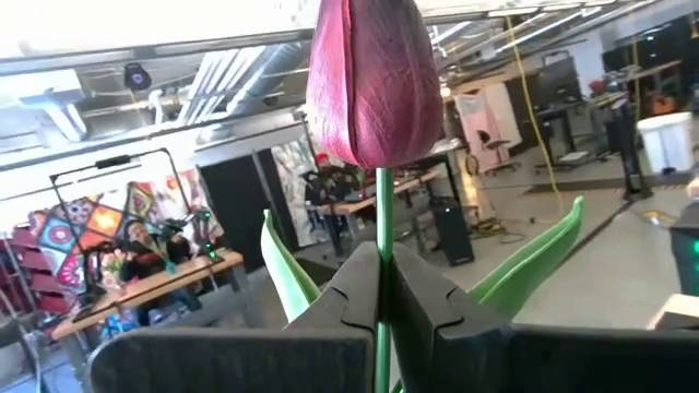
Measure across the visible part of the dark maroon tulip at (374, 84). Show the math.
Actual size ≈ 3.4 cm
Edges: (307, 84), (438, 84)
Size in pixels = 438 − 307 = 131 px
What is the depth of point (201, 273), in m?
2.564
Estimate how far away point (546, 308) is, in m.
2.353
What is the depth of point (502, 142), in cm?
568.2
